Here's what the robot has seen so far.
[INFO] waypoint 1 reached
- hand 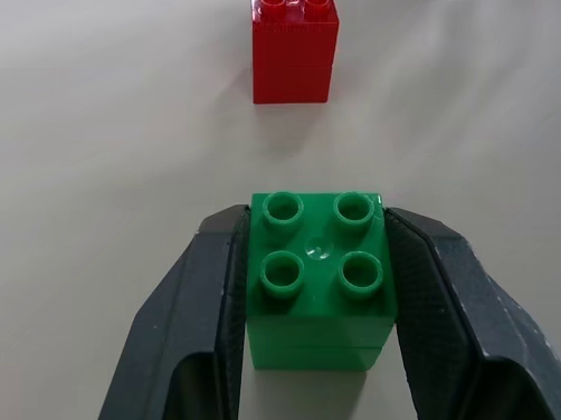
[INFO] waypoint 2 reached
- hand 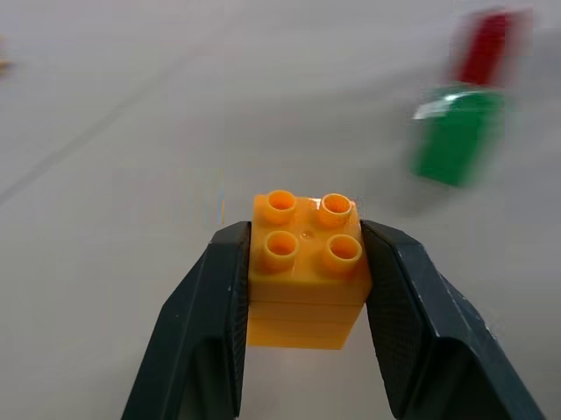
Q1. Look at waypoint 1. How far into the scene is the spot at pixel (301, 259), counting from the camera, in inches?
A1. 4 inches

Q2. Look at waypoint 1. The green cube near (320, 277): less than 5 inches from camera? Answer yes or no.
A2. Yes

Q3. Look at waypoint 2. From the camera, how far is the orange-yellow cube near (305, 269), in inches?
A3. 3 inches

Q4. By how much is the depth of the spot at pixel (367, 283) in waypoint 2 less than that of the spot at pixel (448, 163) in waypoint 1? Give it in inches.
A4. 3 inches

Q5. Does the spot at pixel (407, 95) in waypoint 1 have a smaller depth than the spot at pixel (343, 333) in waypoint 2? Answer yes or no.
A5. No

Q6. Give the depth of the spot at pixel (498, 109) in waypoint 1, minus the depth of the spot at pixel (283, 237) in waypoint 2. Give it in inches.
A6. 4 inches

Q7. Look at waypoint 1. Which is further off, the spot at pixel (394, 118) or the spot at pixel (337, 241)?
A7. The spot at pixel (394, 118)

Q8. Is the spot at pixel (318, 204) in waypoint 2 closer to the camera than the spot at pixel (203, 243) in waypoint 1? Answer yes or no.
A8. No

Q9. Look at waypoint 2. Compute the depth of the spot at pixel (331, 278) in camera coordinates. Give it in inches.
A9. 3 inches

